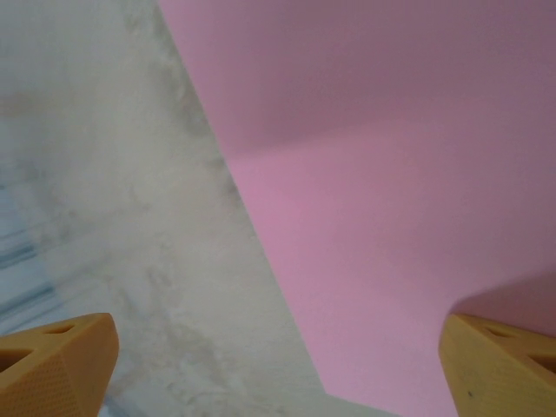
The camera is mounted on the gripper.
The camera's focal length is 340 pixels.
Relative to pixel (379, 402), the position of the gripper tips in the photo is higher.
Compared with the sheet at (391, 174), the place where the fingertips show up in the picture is lower.
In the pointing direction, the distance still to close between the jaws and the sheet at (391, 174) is 14 mm.
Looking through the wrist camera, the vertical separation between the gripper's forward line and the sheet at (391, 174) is 40 mm up.
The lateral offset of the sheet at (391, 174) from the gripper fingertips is 29 mm to the right.
